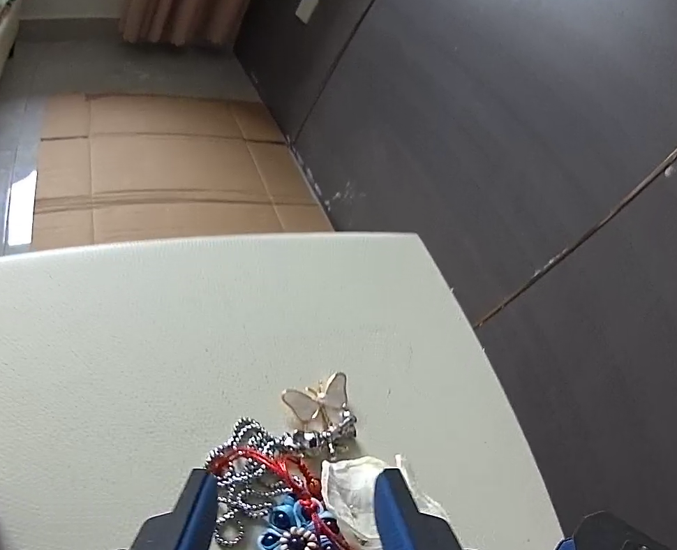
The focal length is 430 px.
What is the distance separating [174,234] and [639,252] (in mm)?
829

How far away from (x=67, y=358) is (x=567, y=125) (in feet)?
2.279

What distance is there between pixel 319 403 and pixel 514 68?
686mm

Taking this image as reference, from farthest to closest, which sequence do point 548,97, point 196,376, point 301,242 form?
point 548,97
point 301,242
point 196,376

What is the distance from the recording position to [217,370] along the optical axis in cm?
21.3

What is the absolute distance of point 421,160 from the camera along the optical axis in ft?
2.737

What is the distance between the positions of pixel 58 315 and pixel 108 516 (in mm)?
107

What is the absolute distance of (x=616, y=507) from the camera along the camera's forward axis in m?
0.484

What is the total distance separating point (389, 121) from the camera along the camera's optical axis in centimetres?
90.2

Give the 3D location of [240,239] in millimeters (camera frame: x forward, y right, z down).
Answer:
(279, -64, -24)

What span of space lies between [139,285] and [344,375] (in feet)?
0.417

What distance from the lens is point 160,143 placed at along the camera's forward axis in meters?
1.008

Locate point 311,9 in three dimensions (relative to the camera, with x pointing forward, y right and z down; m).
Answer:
(1.110, -0.054, -0.805)

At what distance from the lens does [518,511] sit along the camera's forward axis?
9.55 inches

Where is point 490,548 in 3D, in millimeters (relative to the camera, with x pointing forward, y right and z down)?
(216, 101, 163)

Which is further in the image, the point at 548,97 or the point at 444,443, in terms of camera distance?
the point at 548,97

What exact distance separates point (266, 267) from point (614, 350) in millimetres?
523

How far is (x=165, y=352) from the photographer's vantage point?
205 mm

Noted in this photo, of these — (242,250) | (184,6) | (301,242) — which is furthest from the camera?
(184,6)

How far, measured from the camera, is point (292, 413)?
218 mm

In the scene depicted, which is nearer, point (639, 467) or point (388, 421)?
point (388, 421)

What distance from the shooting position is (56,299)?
193 millimetres

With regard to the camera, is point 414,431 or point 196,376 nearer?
point 196,376
